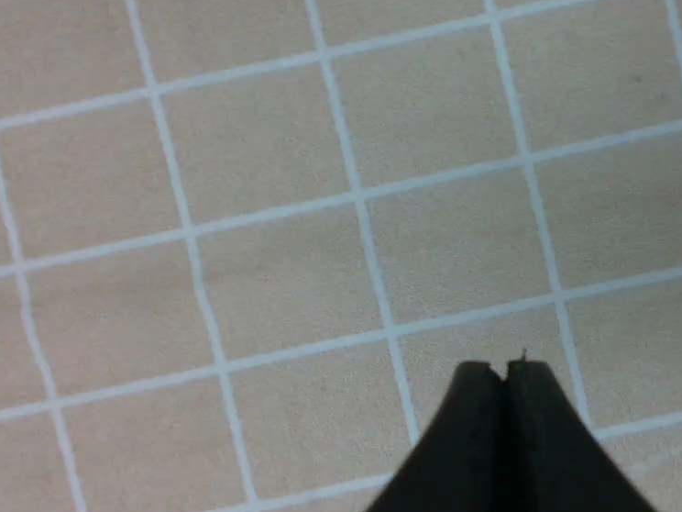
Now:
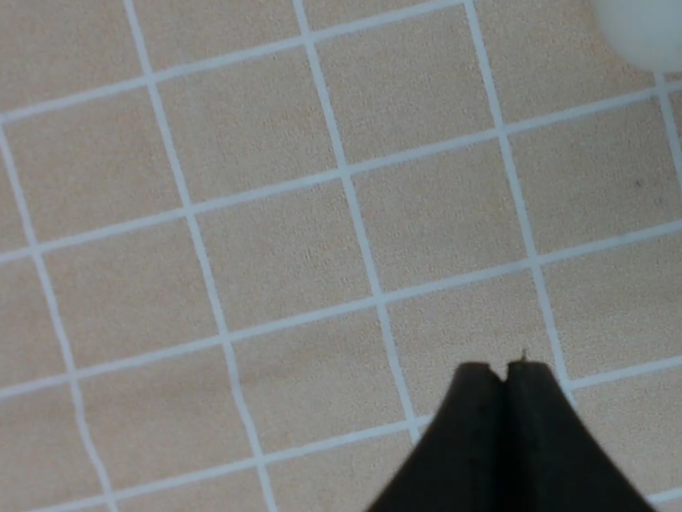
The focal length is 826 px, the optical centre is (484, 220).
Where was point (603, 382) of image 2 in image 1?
[598, 292]
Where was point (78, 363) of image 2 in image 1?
[26, 254]
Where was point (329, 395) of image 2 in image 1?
[298, 299]
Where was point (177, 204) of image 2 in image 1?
[141, 83]
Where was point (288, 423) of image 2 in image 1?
[251, 329]
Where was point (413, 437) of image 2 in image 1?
[388, 348]
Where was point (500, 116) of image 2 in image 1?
[492, 1]
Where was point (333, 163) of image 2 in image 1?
[311, 45]
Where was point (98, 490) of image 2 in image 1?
[42, 395]
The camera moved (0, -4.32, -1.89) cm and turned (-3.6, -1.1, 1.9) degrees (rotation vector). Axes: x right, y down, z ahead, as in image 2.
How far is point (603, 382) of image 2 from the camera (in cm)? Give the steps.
Same point in image 1: (598, 292)
Lens distortion: small
With the camera's turn undone = (598, 292) rotated by (3.6, 1.1, -1.9) degrees = (615, 236)
Disparity in y = 236 − 382 = -146 px
Pixels from centre = 236 − 220 = 16 px
Depth = (focal length × move down − pixels from centre × move ahead) ÷ disparity = (826 × (-4.32) − 16 × (-1.89)) ÷ (-146) = (-3568.32 − (-30.24)) ÷ (-146) = -3538.08 ÷ (-146) = 24.2 cm
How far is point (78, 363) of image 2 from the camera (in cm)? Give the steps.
Same point in image 1: (26, 254)
Lens distortion: small
With the camera's turn undone = (26, 254) rotated by (3.6, 1.1, -1.9) degrees = (48, 217)
Disparity in y = 217 − 363 = -146 px
Pixels from centre = 217 − 220 = -3 px
Depth = (focal length × move down − pixels from centre × move ahead) ÷ disparity = (826 × (-4.32) − (-3) × (-1.89)) ÷ (-146) = (-3568.32 − 5.67) ÷ (-146) = -3573.99 ÷ (-146) = 24.5 cm
